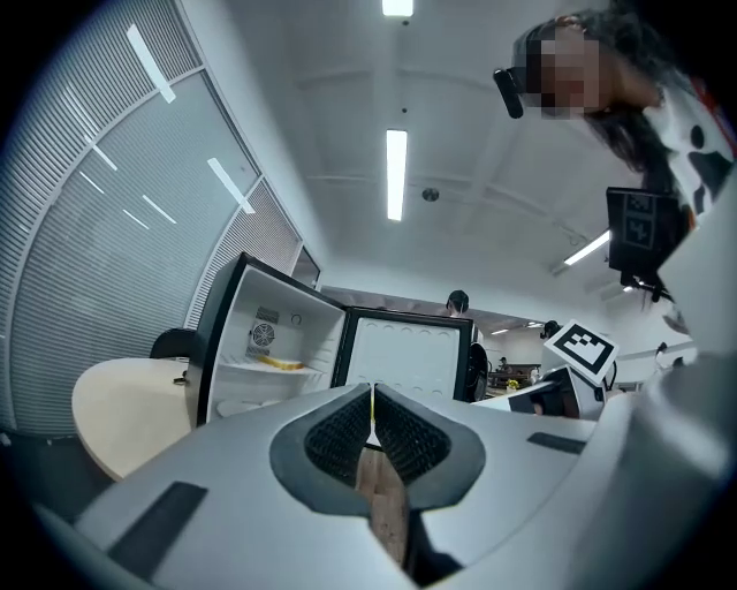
Camera distance of the spot at (317, 196)? A rough figure will do. Say it as you would aloud. Two hundred forty-seven centimetres.
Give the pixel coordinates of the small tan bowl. Can't see any small tan bowl.
Point to a small fridge. (276, 347)
Compute the depth of the spot at (225, 187) in camera coordinates. A rough figure will do. Say it as you would aloud. Ninety-nine centimetres.
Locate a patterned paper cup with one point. No patterned paper cup in view.
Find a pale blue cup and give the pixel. Not in this picture.
